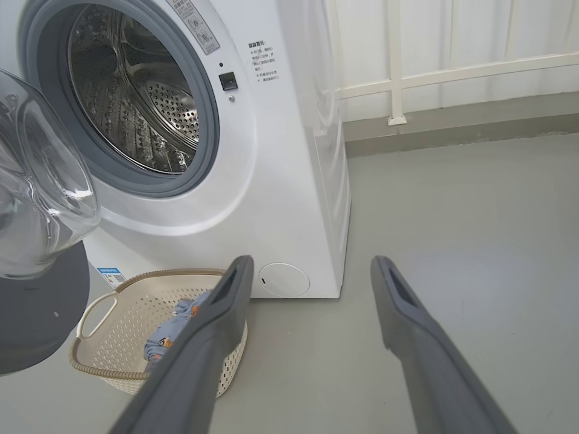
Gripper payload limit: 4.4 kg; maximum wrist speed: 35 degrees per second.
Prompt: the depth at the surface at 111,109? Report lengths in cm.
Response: 60.0 centimetres

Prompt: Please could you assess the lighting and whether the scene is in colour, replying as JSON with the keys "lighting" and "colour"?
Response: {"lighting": "bright and even", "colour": true}

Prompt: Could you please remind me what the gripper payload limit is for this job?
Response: 4.4 kg

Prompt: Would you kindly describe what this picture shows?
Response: A gripper's two grey fingers reach over a grey floor beside a white front-loading washing machine, with a beige basket holding some blue fabric in front of it and a pale railing behind.

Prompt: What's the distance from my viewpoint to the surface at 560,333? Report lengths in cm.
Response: 44.8 centimetres

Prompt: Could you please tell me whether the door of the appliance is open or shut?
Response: The door is open.

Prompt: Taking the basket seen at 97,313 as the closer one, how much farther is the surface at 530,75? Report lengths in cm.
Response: 48.8 centimetres

